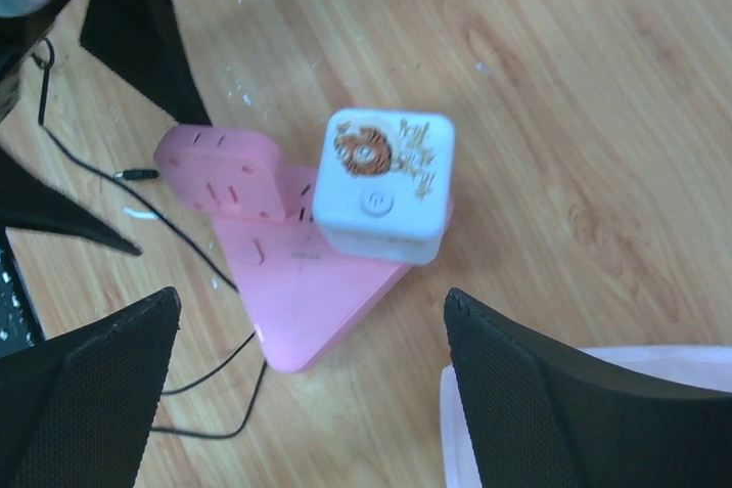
> How far ahead along the tool axis is the pink socket block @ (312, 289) from the TCP, in centimeters?
5.2 cm
